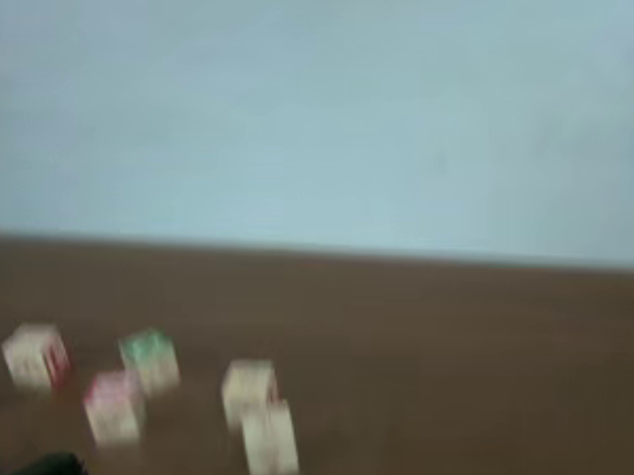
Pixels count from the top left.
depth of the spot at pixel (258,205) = 0.72 m
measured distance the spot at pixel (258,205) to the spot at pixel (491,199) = 0.24 m
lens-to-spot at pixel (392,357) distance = 0.55 m
